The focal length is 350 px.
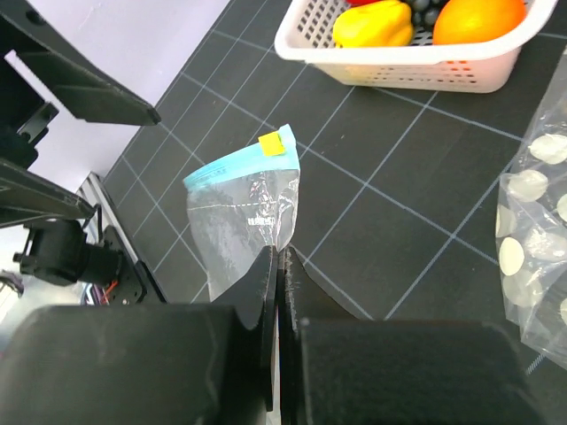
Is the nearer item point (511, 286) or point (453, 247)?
point (511, 286)

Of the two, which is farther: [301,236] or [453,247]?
[301,236]

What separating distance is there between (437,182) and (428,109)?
0.295ft

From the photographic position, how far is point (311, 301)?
0.087m

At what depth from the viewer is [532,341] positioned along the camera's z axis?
0.258 metres

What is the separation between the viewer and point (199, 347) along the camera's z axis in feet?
0.105

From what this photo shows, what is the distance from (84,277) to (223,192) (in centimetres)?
45.5

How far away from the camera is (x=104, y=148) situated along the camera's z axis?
77.8 centimetres

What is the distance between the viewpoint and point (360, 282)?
35.1 centimetres

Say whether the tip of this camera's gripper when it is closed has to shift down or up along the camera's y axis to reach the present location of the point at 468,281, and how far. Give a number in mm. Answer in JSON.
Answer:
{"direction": "down", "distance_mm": 42}

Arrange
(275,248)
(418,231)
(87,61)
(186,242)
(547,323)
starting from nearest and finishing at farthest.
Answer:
(275,248) < (87,61) < (547,323) < (418,231) < (186,242)

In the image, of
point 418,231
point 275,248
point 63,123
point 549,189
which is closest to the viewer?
point 275,248

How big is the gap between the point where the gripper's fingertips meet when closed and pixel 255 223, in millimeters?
22

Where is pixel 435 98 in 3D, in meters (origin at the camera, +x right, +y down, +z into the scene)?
(0.165, -0.124, 0.378)

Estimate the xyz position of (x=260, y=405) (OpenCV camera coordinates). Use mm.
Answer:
(-5, 41, 73)

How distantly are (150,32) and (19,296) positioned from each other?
2.148ft

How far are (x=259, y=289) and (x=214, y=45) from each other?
0.702m

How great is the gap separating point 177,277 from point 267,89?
317 millimetres

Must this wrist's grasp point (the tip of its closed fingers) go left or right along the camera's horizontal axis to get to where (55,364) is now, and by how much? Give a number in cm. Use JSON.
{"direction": "left", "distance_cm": 1.8}

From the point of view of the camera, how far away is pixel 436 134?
0.362m

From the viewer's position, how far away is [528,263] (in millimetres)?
251

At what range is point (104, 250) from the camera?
1.820 feet

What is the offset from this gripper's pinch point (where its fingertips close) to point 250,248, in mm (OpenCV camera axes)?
(-14, 0, 20)

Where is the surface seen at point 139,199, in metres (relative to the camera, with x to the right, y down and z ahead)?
(-0.267, -0.023, 0.636)

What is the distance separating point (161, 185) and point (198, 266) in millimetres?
199

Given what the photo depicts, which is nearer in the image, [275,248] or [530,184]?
[275,248]

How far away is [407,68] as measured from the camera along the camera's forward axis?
335 mm
